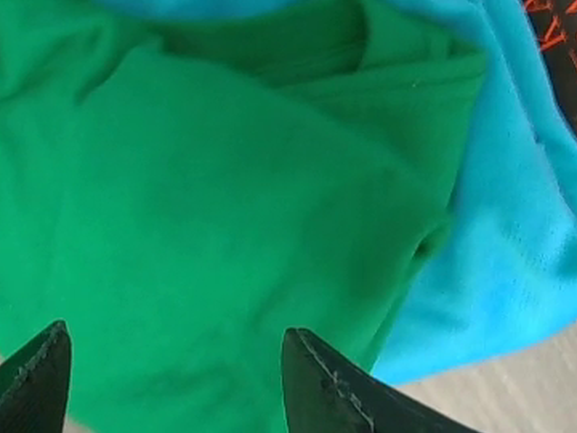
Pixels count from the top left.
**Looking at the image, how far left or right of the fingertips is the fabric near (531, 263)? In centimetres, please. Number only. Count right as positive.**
10.7

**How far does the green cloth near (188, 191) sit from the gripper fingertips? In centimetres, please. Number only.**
5.0

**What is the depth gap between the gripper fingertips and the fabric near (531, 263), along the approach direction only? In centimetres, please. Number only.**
4.0

